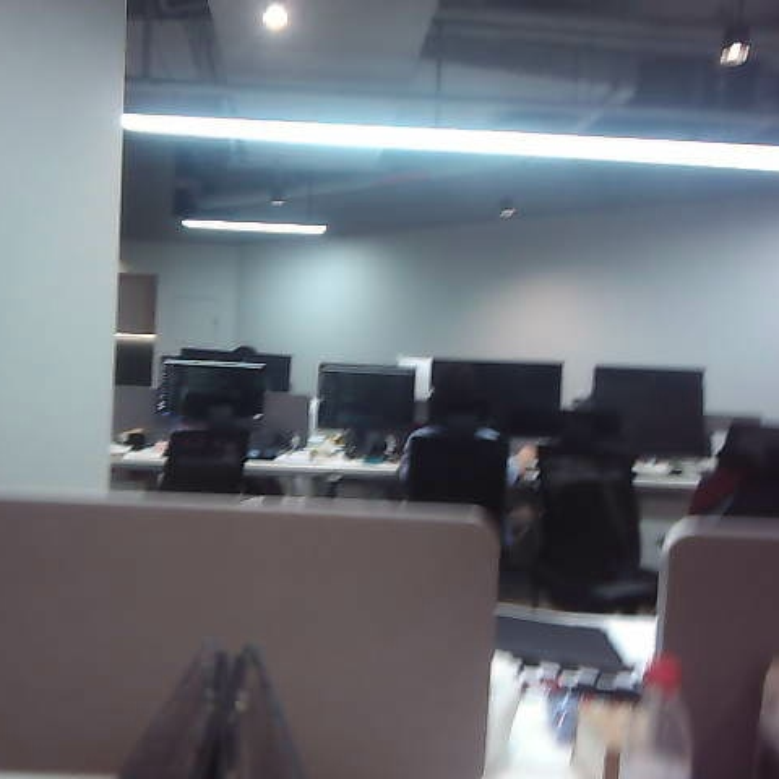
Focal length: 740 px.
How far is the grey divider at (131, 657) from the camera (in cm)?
88.2
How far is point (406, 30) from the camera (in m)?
3.622
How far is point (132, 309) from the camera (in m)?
5.985
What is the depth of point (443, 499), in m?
2.975
